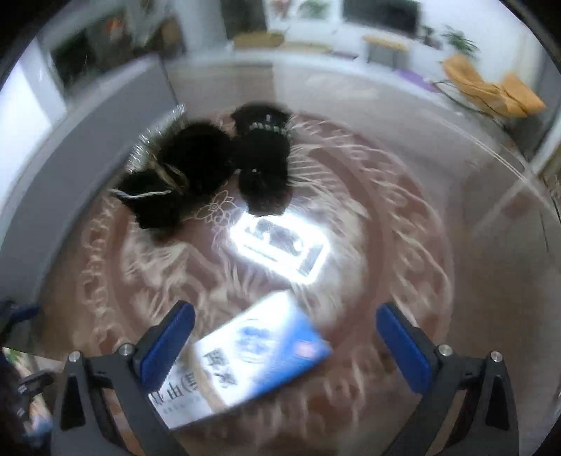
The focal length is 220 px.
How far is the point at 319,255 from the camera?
147mm

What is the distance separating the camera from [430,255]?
0.143m

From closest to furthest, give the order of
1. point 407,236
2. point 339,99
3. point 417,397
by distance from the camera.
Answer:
point 417,397
point 407,236
point 339,99

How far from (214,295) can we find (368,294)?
0.343 ft

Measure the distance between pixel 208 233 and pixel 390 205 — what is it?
147 mm

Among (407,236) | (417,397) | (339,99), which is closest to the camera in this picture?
(417,397)

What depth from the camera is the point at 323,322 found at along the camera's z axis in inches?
5.13

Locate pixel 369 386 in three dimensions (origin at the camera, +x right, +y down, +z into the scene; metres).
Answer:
(0.055, 0.093, 0.108)

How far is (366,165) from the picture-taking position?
0.174 metres

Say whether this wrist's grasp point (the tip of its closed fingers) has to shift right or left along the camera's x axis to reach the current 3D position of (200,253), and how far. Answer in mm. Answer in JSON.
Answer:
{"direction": "left", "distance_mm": 63}

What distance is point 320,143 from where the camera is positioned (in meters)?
0.187

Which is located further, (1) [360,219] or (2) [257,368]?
(1) [360,219]

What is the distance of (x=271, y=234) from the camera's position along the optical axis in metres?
0.156

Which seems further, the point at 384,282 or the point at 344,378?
the point at 384,282

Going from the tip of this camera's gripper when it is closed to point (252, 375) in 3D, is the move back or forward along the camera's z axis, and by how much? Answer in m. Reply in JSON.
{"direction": "back", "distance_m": 0.026}

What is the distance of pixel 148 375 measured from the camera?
0.056 m

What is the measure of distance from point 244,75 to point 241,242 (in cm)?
34.7

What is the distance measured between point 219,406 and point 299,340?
64 millimetres

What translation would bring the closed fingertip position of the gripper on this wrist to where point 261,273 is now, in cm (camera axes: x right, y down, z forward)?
(-1.6, -1.4, 1.6)

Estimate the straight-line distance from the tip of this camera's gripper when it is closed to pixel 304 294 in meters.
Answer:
0.016

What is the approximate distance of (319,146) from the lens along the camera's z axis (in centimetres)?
18.5

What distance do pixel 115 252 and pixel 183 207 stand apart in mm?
86

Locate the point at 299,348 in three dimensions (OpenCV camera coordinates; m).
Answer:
(0.009, 0.060, 0.110)

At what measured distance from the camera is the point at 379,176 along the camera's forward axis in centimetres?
16.9

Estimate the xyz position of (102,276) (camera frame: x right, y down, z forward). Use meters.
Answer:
(-0.172, 0.034, 0.148)

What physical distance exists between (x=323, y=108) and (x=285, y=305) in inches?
9.15
